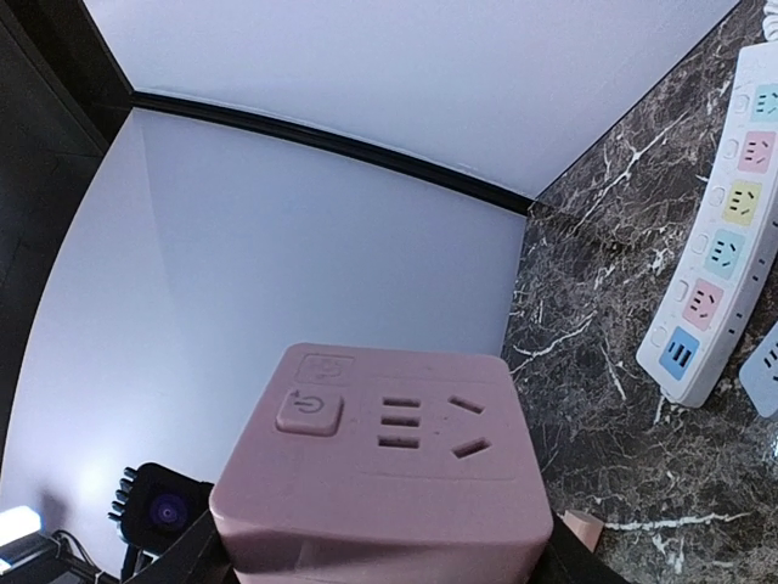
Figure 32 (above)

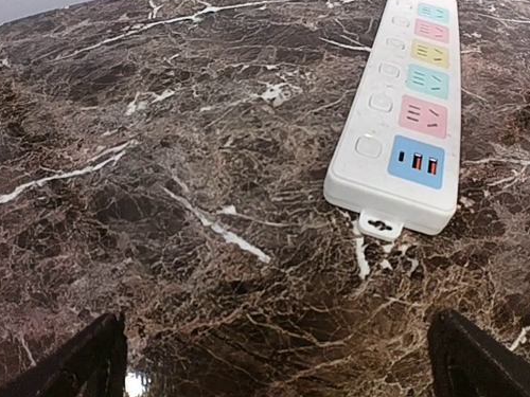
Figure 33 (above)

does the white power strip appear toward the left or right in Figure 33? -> Right
